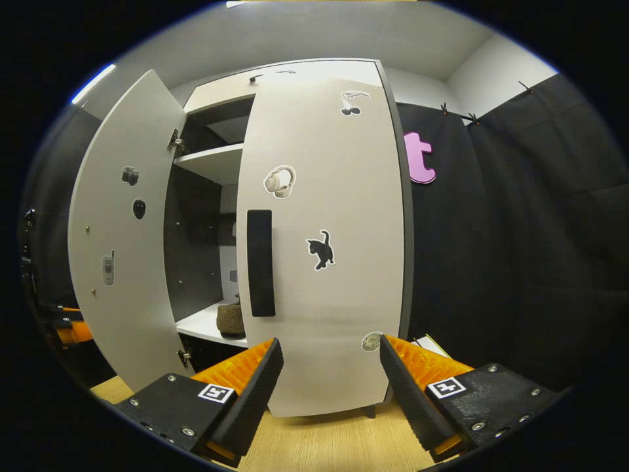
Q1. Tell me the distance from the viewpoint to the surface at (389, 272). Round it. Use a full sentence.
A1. In this image, the depth of the surface at (389, 272) is roughly 11 in.

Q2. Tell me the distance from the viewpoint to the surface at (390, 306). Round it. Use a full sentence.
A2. In this image, the depth of the surface at (390, 306) is roughly 11 in.

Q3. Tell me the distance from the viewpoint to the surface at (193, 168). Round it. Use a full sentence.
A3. In this image, the depth of the surface at (193, 168) is roughly 20 in.

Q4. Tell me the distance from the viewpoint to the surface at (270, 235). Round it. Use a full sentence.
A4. In this image, the depth of the surface at (270, 235) is roughly 10 in.

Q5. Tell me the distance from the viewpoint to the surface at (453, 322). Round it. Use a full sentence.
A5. In this image, the depth of the surface at (453, 322) is roughly 28 in.

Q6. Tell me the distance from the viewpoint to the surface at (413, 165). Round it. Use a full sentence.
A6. In this image, the depth of the surface at (413, 165) is roughly 31 in.

